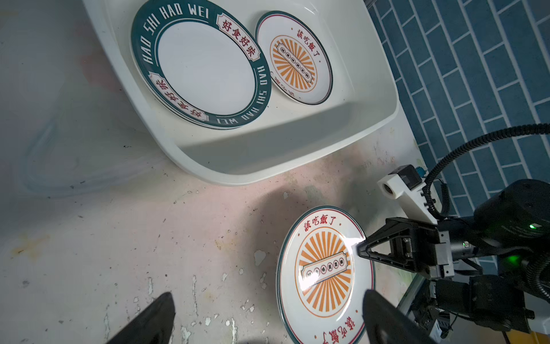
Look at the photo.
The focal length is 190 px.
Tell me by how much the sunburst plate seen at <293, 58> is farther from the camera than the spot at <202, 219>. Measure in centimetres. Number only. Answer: 11.3
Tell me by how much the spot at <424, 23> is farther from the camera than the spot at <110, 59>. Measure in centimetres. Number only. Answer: 39.9
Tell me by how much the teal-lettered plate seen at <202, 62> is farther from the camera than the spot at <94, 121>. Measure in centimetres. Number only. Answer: 5.2
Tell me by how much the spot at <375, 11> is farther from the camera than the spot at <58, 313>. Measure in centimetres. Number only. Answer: 45.1
